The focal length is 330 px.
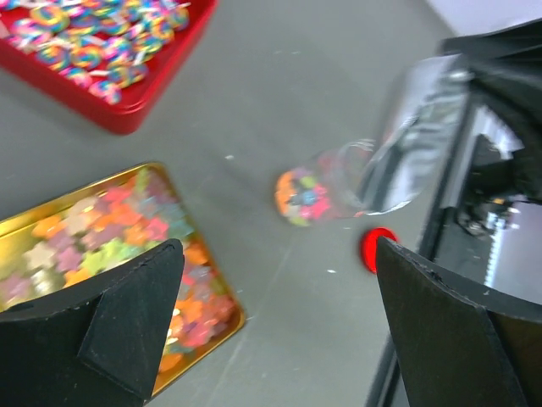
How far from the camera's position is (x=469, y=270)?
1.726 feet

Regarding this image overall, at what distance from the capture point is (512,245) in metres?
0.600

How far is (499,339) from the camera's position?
0.064m

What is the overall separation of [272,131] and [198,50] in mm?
127

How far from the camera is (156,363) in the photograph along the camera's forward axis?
0.390ft

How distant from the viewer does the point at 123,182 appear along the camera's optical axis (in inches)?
11.87

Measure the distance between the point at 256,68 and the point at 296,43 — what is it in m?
0.083

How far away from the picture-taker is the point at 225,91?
15.44 inches

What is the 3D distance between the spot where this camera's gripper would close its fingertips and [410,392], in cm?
7.4

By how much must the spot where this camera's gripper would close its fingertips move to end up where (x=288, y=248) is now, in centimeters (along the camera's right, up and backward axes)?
(1.4, -3.4, -24.3)

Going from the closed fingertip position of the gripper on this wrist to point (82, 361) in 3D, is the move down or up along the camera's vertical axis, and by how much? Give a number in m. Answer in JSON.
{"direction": "down", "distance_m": 0.017}

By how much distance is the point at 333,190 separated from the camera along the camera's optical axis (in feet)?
0.995

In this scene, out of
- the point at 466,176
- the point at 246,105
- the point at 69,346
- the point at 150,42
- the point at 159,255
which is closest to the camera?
the point at 69,346

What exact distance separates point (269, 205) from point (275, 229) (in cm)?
2.9

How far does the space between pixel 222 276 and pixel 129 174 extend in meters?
0.126

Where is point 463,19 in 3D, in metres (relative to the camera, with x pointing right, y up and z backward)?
(0.371, 0.364, -0.645)

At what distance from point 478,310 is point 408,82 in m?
0.160

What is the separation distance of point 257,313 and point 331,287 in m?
0.102

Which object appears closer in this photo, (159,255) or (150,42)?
(159,255)

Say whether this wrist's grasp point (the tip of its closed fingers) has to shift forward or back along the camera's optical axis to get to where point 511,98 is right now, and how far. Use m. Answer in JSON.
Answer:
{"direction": "forward", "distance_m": 0.046}

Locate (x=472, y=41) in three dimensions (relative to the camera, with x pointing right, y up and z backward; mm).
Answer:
(130, 107, -216)

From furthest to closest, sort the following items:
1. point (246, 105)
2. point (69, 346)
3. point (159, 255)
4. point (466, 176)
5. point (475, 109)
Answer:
point (475, 109)
point (466, 176)
point (246, 105)
point (159, 255)
point (69, 346)

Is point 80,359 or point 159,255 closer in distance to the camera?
point 80,359

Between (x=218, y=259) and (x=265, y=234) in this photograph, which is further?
(x=265, y=234)

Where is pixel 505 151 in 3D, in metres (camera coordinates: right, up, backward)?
(0.436, 0.100, -0.621)

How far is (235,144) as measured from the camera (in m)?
0.386

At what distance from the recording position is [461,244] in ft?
1.732
